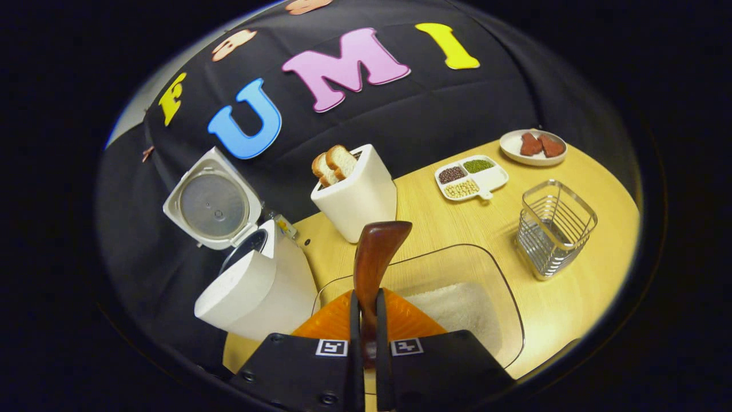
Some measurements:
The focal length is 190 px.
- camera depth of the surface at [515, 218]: 9 in
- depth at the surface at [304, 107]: 20 in
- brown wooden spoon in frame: yes
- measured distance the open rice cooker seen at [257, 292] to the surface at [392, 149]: 24 in
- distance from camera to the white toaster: 13 in
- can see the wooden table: yes
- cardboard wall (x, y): no cardboard wall visible
